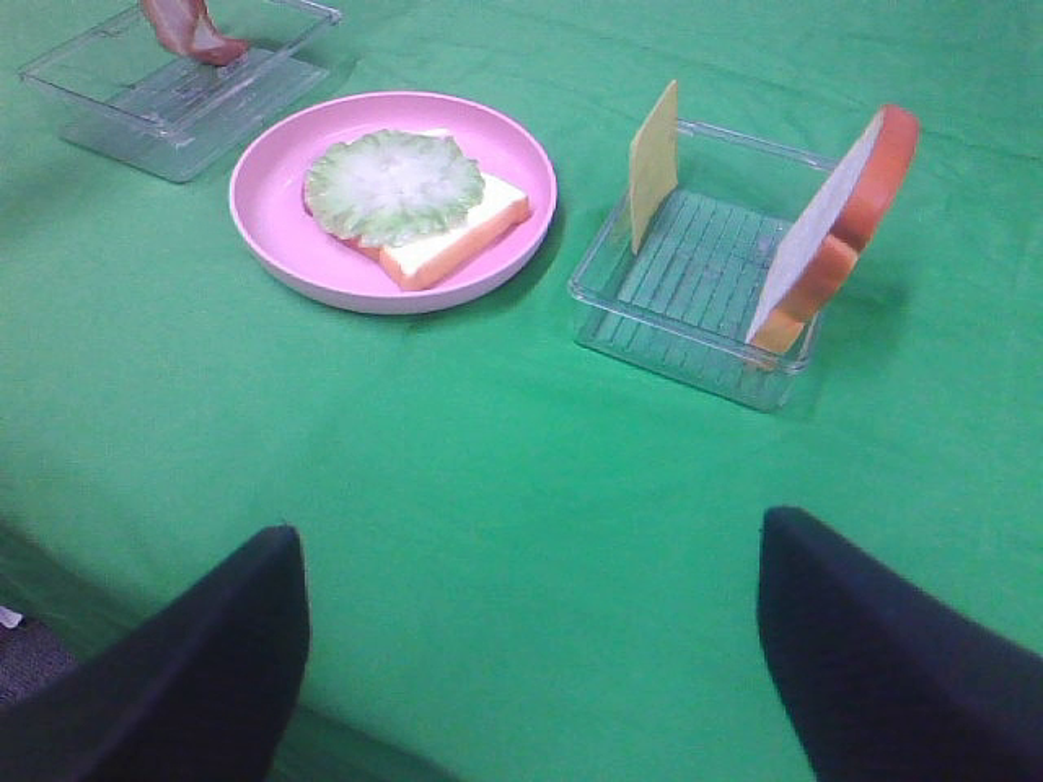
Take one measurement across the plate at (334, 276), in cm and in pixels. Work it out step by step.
Physical span: about 20.0 cm
Opposite edges: (230, 202), (554, 202)
Span in the image = 554 - 230 = 324 px
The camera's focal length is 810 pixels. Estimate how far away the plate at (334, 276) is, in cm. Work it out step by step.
Depth = focal length * physical span / span in the image = 810 * 20.0 / 324 = 50.0 cm
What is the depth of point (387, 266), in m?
0.493
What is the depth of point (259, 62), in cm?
65.3
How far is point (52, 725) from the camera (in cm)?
7.0
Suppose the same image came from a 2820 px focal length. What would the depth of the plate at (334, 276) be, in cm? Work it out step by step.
Depth = focal length * physical span / span in the image = 2820 * 20.0 / 324 = 174.1 cm
